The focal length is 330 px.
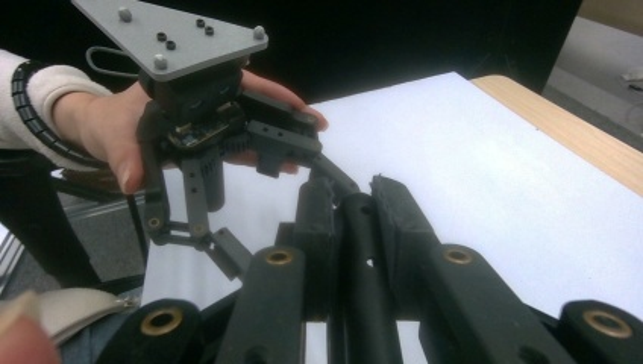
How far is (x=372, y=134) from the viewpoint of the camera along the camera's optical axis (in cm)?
46.1

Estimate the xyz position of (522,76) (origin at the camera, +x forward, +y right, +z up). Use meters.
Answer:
(1.355, 0.832, 0.438)

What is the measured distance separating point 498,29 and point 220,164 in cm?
155.9

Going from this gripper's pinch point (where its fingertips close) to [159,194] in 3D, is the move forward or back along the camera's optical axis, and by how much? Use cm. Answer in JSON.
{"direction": "forward", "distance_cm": 7.0}

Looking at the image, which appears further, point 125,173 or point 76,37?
point 76,37

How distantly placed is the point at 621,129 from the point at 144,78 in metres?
1.893

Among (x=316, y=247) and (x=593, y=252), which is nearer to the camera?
(x=316, y=247)

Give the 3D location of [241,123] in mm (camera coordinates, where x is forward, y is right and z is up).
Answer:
(217, -52, 39)

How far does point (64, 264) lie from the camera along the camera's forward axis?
498 millimetres

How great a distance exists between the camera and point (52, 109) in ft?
0.820

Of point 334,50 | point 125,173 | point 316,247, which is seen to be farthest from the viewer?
point 334,50

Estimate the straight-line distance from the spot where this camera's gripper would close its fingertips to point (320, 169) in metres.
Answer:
0.105

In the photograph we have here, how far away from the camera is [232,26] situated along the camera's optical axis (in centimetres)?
17.9

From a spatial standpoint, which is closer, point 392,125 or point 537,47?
point 392,125

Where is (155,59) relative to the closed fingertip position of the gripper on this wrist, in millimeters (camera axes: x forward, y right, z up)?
(38, -85, 63)

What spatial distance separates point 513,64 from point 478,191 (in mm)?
1301

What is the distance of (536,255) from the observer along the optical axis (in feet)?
0.978

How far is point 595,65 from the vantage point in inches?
73.18

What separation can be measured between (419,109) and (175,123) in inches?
15.30

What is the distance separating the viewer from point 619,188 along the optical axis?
34.5 cm

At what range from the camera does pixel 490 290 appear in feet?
0.204

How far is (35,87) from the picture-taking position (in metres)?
0.247

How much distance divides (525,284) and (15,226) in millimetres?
595

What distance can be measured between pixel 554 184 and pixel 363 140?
0.228 metres

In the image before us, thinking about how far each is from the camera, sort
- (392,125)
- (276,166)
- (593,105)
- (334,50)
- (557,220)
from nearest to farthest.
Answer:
(276,166), (557,220), (392,125), (334,50), (593,105)

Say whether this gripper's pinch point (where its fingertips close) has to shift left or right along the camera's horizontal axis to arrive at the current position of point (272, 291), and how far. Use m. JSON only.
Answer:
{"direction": "left", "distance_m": 0.018}

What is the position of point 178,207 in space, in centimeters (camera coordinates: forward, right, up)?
(39.2, -17.1, -2.9)
